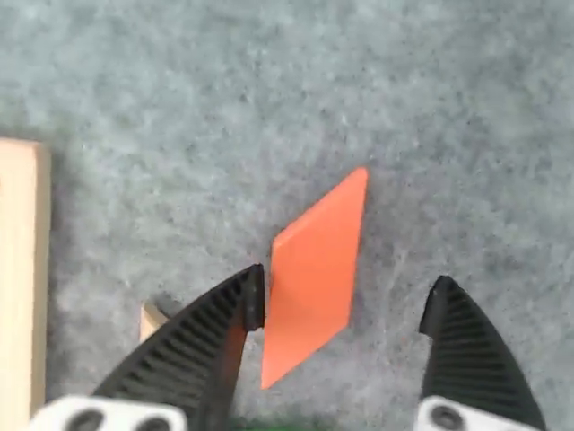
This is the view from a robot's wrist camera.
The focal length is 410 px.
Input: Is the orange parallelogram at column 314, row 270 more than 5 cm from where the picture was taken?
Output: yes
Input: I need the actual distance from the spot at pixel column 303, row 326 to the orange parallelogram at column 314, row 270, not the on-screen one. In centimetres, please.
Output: 1.8 cm
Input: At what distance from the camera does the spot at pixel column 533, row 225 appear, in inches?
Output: 5.1 in
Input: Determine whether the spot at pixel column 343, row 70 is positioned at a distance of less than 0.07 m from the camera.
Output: no
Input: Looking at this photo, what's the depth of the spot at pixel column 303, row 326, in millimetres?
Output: 120 mm
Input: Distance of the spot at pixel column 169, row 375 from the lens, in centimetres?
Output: 8.1 cm
